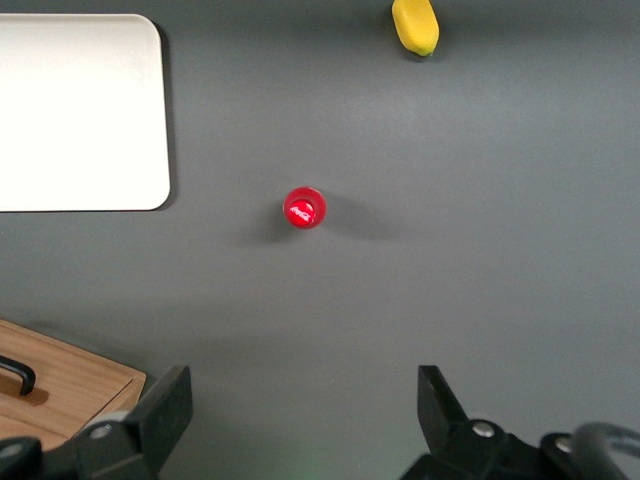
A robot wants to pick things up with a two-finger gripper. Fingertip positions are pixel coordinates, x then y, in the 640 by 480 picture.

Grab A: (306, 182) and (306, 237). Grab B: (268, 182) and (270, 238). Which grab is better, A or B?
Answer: A

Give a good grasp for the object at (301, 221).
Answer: [[302, 184], [303, 236]]

